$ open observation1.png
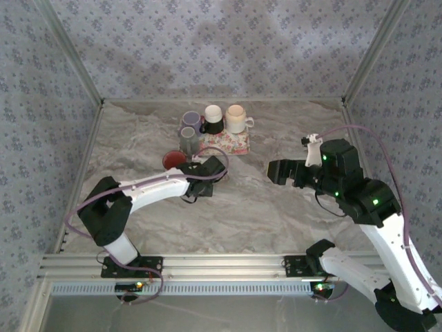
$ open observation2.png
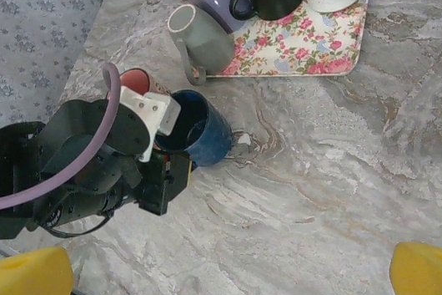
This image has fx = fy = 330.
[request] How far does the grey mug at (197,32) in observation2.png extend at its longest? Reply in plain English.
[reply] around 4.7 inches
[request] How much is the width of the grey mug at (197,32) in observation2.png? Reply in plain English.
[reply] About 3.1 inches.
